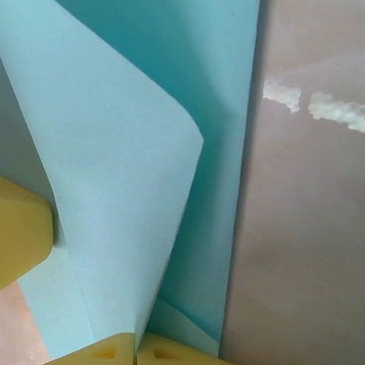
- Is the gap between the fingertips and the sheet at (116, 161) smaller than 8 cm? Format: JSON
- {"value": true}
